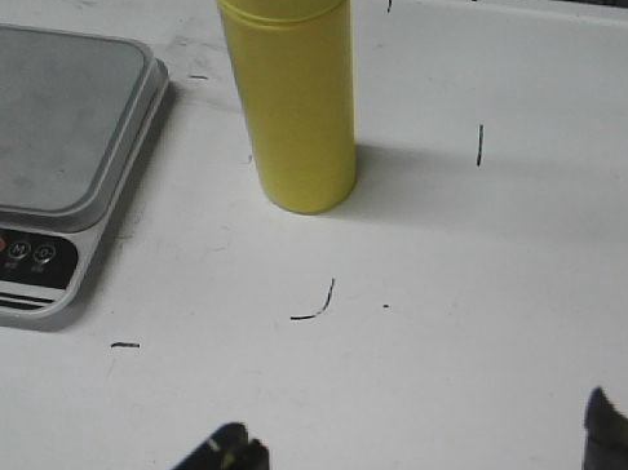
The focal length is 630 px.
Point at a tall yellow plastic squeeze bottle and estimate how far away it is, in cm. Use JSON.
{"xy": [288, 40], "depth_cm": 29.7}
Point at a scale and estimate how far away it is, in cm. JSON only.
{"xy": [82, 94], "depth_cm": 40.0}
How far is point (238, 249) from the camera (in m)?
0.398
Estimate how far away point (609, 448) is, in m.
0.100
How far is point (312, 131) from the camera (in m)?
0.351
